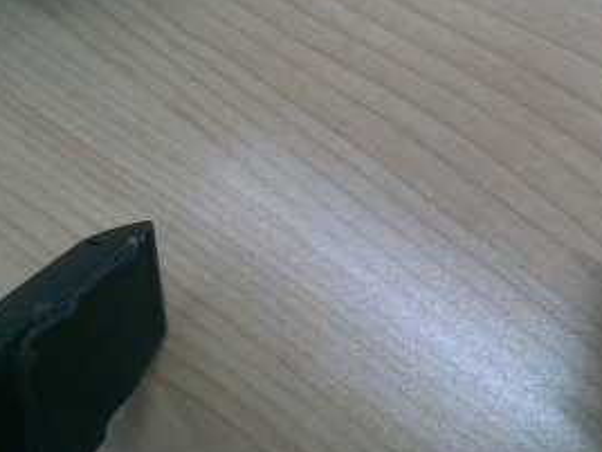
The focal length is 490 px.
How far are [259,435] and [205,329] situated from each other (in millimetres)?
23

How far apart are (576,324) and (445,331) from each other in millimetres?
26

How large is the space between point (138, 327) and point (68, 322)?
17 millimetres

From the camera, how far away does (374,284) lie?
10.0cm

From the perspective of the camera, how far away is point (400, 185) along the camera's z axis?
4.30 inches

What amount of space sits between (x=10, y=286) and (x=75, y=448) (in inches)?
2.17

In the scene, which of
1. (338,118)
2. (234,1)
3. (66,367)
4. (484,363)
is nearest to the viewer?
(66,367)

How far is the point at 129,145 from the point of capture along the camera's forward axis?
12.2 cm

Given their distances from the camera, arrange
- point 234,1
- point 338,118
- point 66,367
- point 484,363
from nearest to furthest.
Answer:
point 66,367, point 484,363, point 338,118, point 234,1

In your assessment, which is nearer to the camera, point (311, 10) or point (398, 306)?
point (398, 306)

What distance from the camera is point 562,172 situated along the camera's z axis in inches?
4.17

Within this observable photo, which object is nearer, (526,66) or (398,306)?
(398,306)

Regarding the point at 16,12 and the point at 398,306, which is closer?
the point at 398,306

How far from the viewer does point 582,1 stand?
0.127 meters

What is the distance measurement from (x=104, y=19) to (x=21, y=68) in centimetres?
2.5

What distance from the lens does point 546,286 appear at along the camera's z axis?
0.096 meters

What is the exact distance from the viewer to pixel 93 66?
5.27 inches

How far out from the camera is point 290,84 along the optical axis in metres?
0.125

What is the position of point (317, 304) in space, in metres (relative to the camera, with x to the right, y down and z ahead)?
(0.004, 0.016, 0.100)

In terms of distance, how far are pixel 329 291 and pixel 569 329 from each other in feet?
0.159

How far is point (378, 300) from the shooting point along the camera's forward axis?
99 mm

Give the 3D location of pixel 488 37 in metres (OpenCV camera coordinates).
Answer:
(0.050, -0.051, 0.125)

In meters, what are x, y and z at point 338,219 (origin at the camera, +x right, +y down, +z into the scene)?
(0.008, -0.002, 0.108)
